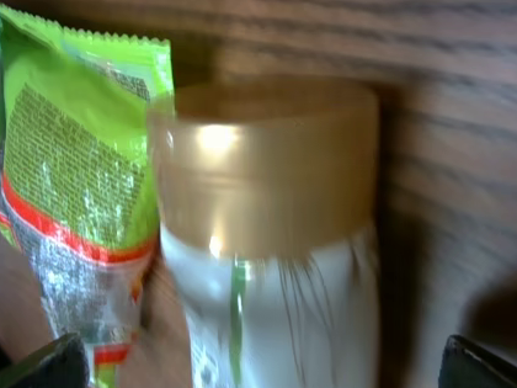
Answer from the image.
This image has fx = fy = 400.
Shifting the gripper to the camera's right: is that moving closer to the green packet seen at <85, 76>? No.
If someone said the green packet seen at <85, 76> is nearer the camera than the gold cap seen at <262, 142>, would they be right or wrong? Wrong.
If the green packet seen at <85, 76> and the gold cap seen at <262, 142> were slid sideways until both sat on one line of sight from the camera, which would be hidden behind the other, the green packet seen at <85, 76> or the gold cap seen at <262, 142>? The green packet.
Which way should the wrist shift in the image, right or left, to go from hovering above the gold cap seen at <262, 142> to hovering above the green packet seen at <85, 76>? Left.
